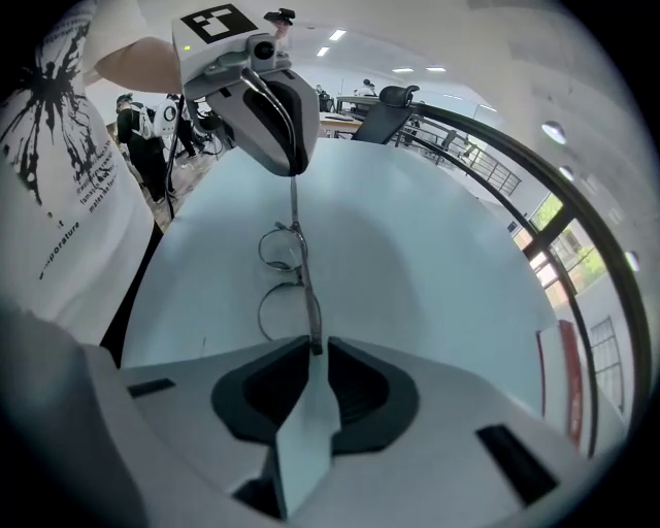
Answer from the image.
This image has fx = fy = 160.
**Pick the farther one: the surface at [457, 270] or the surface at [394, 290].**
the surface at [457, 270]

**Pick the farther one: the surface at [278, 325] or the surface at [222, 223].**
the surface at [222, 223]

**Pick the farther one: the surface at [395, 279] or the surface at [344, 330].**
the surface at [395, 279]

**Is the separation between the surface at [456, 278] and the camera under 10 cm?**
no

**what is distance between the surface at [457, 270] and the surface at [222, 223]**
approximately 34.9 cm

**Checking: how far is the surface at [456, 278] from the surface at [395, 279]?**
approximately 10.4 cm

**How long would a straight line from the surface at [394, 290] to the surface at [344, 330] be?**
approximately 7.3 cm

